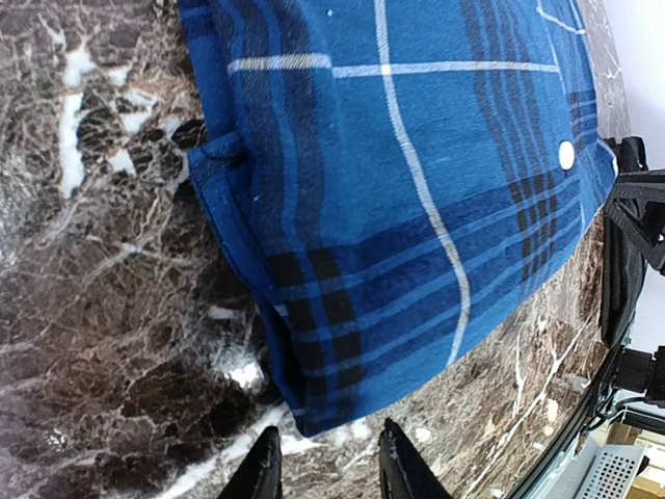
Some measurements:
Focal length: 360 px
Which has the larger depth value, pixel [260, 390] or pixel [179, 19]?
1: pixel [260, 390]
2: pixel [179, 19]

1

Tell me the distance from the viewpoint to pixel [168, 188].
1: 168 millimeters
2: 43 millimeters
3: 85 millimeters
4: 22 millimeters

3

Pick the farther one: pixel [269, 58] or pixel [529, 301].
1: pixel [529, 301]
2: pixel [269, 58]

1

